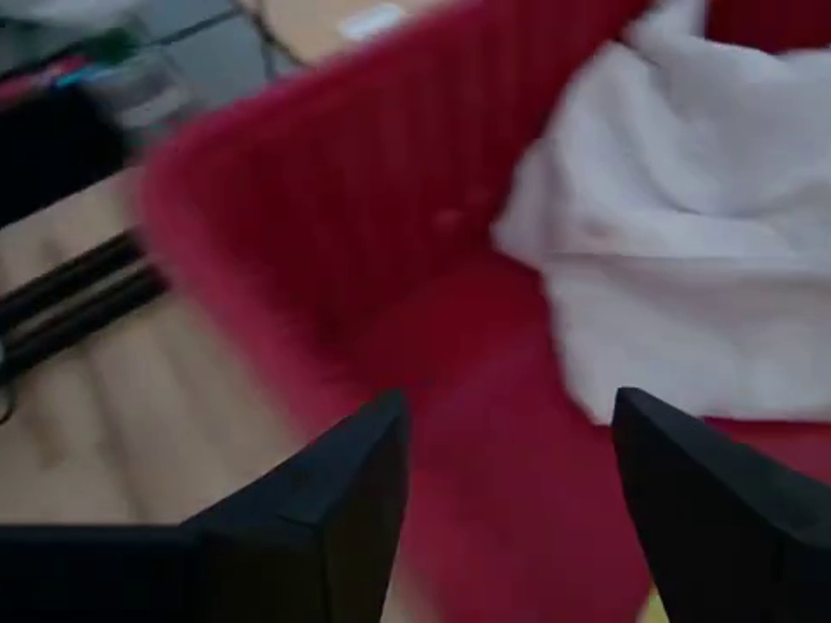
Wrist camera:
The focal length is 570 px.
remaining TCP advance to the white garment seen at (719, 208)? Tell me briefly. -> Close to 10.5 inches.
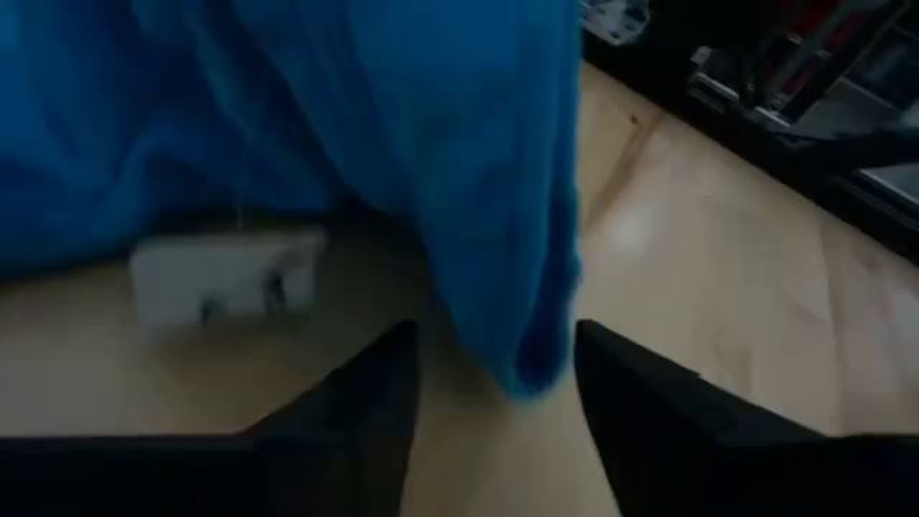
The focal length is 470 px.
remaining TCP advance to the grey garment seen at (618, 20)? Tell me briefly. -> Close to 12.1 inches.
